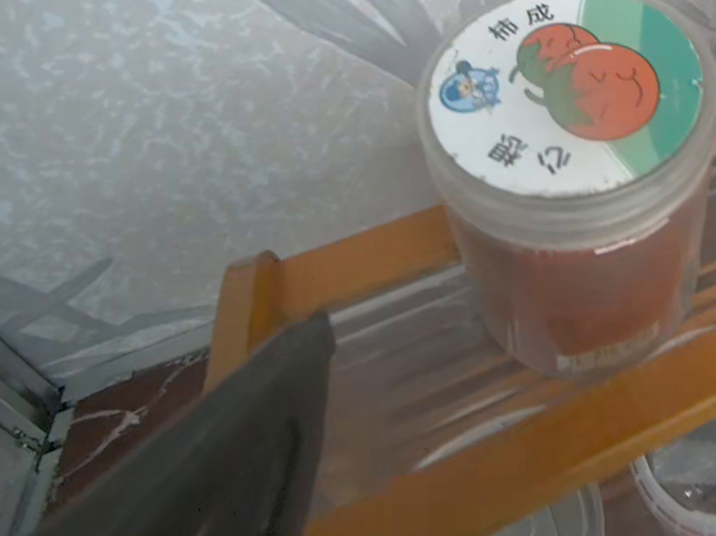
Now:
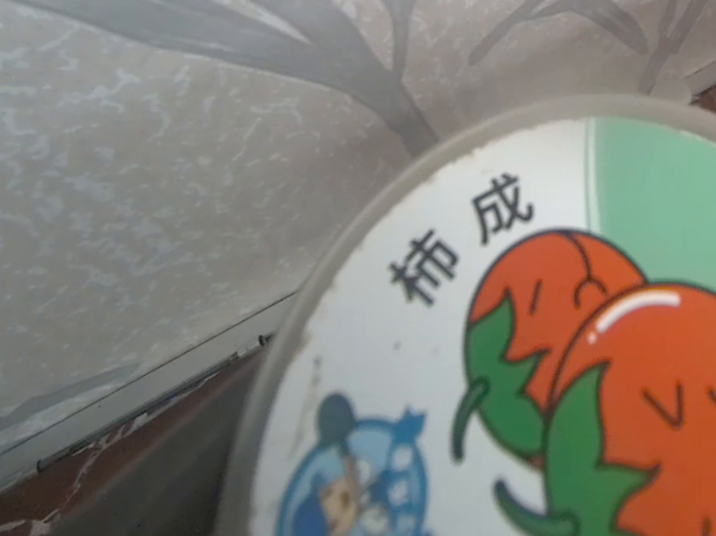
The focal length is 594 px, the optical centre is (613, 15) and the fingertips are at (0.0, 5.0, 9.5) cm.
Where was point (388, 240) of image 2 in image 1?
[488, 20]
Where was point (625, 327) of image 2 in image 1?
[586, 54]
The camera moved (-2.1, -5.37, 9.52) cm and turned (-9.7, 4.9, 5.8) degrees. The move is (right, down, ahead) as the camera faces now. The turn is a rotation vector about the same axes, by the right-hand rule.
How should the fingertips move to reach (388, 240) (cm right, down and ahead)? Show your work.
Match in image 1: (488, 20)
Lens distortion: small
With the camera's turn undone = (488, 20) rotated by (9.7, -4.9, -5.8) degrees = (428, -67)
Shift in y = -67 - 240 = -307 px
Pixels from centre = -67 - 15 = -82 px
Depth = (focal length × move down - pixels from centre × move ahead) / shift = (594 × (-5.37) - (-82) × 9.52) / (-307) = (-3189.78 - (-780.64)) / (-307) = -2409.14 / (-307) = 7.8 cm
Right of the camera ≈ -3.0 cm
Down from the camera ≈ 2.8 cm
From the fingertips = (right, down, depth) - fingertips = (-3.0, 2.8, 7.8) - (0.0, 5.0, 9.5) = (-3.0, -2.2, -1.7) cm
Between the fingers? no
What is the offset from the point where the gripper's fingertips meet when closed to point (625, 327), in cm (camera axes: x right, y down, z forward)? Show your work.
Match in image 1: (586, 54)
Lens distortion: small
With the camera's turn undone = (586, 54) rotated by (9.7, -4.9, -5.8) degrees = (534, -42)
Shift in y = -42 - 327 = -369 px
Pixels from centre = -42 - 15 = -57 px
Depth = (focal length × move down - pixels from centre × move ahead) / shift = (594 × (-5.37) - (-57) × 9.52) / (-369) = (-3189.78 - (-542.64)) / (-369) = -2647.14 / (-369) = 7.2 cm
Right of the camera ≈ 0.1 cm
Down from the camera ≈ 3.5 cm
From the fingertips = (right, down, depth) - fingertips = (0.1, 3.5, 7.2) - (0.0, 5.0, 9.5) = (0.1, -1.5, -2.3) cm
Between the fingers? no
